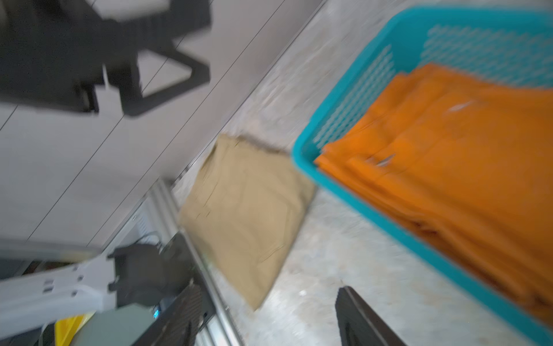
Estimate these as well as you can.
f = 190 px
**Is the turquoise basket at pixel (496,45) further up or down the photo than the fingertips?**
up

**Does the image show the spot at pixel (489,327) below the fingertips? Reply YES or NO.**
YES

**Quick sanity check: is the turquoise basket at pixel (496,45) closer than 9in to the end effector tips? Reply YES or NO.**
NO

